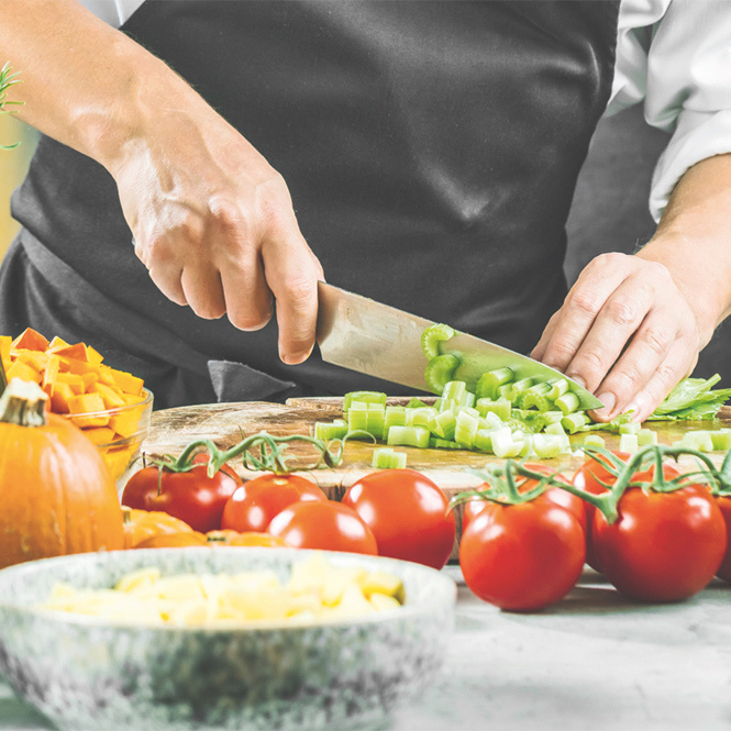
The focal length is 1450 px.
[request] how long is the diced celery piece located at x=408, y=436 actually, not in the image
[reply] about 2.7 cm
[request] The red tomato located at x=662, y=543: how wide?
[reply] about 6.2 cm
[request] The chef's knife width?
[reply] about 4.9 cm
